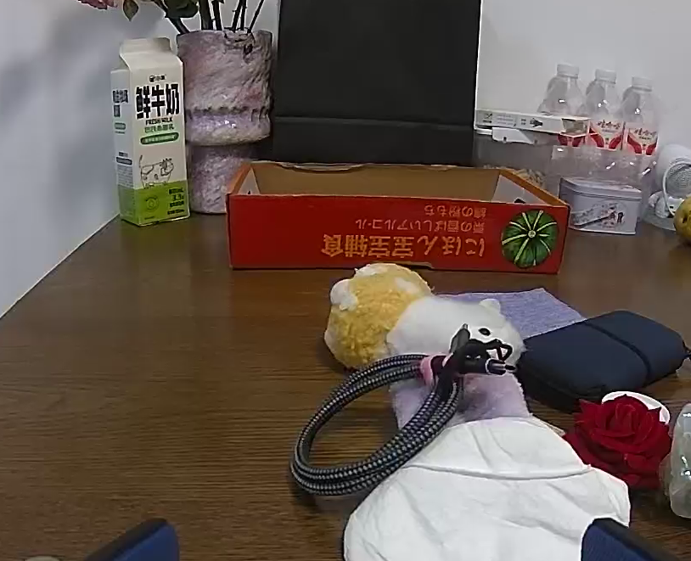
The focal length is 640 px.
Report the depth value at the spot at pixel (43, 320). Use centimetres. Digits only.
46.9
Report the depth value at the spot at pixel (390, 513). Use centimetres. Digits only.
23.4
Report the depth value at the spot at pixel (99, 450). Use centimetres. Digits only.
30.5
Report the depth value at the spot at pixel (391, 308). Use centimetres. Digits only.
36.6
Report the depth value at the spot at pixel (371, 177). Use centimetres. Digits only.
78.3
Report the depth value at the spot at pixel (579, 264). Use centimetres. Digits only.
64.7
